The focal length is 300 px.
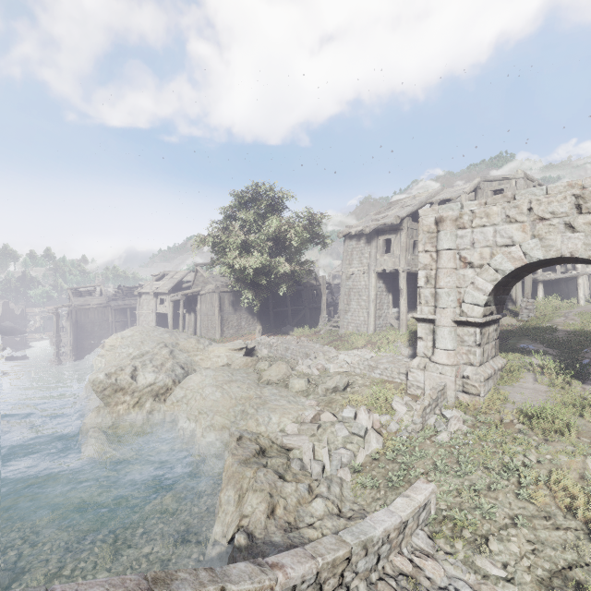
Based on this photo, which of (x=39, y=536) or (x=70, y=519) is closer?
(x=39, y=536)

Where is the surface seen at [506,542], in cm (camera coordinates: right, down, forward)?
(376, 440, 527)

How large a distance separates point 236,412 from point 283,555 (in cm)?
847

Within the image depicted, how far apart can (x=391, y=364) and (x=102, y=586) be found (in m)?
11.9

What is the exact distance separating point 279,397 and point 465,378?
259 inches

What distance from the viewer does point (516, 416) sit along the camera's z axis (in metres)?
8.16

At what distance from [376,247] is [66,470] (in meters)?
19.8

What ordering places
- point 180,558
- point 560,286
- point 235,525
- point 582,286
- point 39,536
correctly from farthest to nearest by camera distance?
1. point 560,286
2. point 582,286
3. point 39,536
4. point 180,558
5. point 235,525

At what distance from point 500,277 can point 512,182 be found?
13331mm

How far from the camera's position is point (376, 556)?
464 centimetres

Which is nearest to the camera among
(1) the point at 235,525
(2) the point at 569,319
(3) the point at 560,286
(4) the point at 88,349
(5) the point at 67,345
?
(1) the point at 235,525

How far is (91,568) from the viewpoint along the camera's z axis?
261 inches

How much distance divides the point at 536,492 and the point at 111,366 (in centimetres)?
1691

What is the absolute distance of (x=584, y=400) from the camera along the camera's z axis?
25.7ft

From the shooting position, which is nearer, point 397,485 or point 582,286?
point 397,485

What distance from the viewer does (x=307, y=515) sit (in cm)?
619

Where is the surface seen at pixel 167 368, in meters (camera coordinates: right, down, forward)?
(-6.72, 3.86, 15.53)

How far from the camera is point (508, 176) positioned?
17.9 metres

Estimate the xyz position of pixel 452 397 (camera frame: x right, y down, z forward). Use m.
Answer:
(4.98, 3.23, 9.34)

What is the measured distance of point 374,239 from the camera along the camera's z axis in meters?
20.2

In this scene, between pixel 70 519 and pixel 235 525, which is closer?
pixel 235 525

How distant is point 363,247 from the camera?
21.1m

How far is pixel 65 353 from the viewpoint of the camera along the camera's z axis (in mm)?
40125
